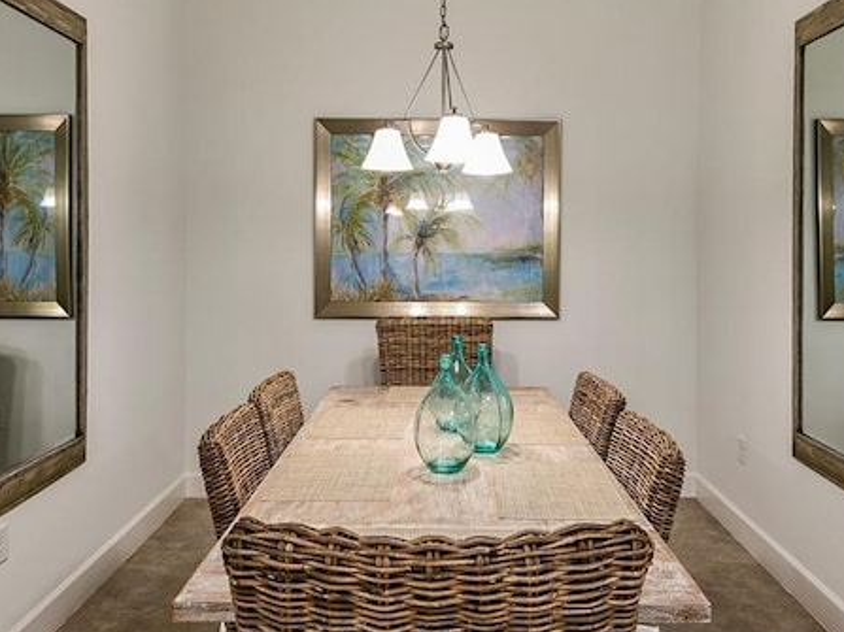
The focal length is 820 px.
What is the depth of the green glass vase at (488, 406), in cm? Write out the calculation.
Edge pixels: (484, 343), (490, 455)
Actual size ≈ 30.6 cm
Size in the image = sqrt((490 - 484)^2 + (455 - 343)^2) = 112 px
Depth = focal length * actual size / size in the image = 820 * 30.6 / 112 = 224.0 cm
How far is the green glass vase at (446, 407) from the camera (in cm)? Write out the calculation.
Edge pixels: (442, 355), (449, 475)
Actual size ≈ 30.5 cm
Size in the image = sqrt((449 - 442)^2 + (475 - 355)^2) = 120 px
Depth = focal length * actual size / size in the image = 820 * 30.5 / 120 = 208.4 cm
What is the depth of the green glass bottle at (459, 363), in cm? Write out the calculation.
Edge pixels: (454, 335), (462, 386)
Actual size ≈ 14.5 cm
Size in the image = sqrt((462 - 454)^2 + (386 - 335)^2) = 52 px
Depth = focal length * actual size / size in the image = 820 * 14.5 / 52 = 228.7 cm
